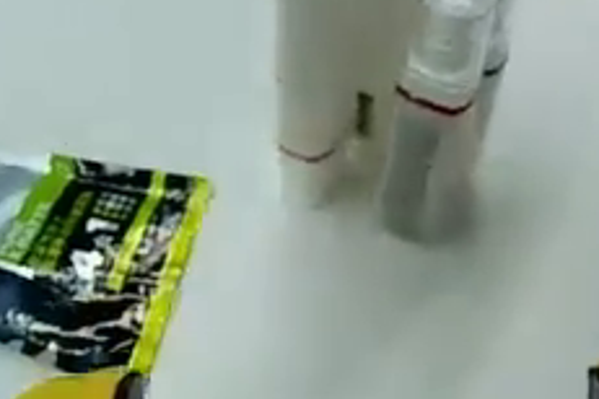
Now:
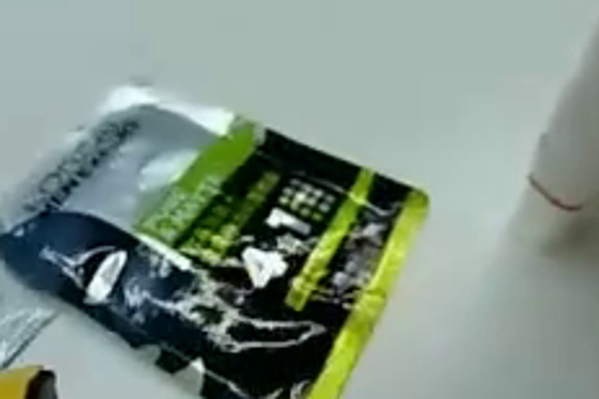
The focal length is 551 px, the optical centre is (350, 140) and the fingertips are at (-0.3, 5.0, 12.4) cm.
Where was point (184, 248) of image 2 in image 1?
[29, 263]
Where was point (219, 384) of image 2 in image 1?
[69, 357]
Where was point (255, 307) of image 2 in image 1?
[85, 294]
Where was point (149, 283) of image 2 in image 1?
[7, 295]
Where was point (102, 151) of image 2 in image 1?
out of view
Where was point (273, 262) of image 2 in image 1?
[93, 258]
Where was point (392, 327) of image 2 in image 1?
[195, 290]
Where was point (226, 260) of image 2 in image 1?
[60, 264]
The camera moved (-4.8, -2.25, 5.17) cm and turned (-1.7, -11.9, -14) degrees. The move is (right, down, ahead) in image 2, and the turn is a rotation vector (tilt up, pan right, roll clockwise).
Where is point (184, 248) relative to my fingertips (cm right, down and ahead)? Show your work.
Same point in image 1: (29, 263)
Lens distortion: large, but it mostly cancels out here
With the camera's turn undone = (29, 263) rotated by (1.7, 11.9, 14) degrees = (152, 175)
Shift in y = 175 - 248 = -73 px
Pixels from centre = 175 - 140 = 35 px
Depth = (focal length * move down - pixels from centre * move ahead) / shift = (551 * (-2.25) - 35 * 5.17) / (-73) = (-1239.75 - 180.95) / (-73) = -1420.7 / (-73) = 19.5 cm
Right of the camera: about -6.2 cm
Down from the camera: about 4.0 cm
Offset = (right, down, depth) - fingertips = (-6.2, 4.0, 19.5) - (-0.3, 5.0, 12.4) = (-5.9, -1.0, 7.1) cm
Would the fingertips close on that exact spot? no
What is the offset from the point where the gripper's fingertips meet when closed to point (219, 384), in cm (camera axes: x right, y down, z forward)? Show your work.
Same point in image 1: (69, 357)
Lens distortion: large, but it mostly cancels out here
With the camera's turn undone = (69, 357) rotated by (1.7, 11.9, 14) degrees = (165, 267)
Shift in y = 267 - 384 = -117 px
Pixels from centre = 267 - 140 = 127 px
Depth = (focal length * move down - pixels from centre * move ahead) / shift = (551 * (-2.25) - 127 * 5.17) / (-117) = (-1239.75 - 656.59) / (-117) = -1896.34 / (-117) = 16.2 cm
Right of the camera: about -4.3 cm
Down from the camera: about 7.9 cm
Offset = (right, down, depth) - fingertips = (-4.3, 7.9, 16.2) - (-0.3, 5.0, 12.4) = (-4.0, 2.9, 3.8) cm
Would the fingertips close on that exact spot? no
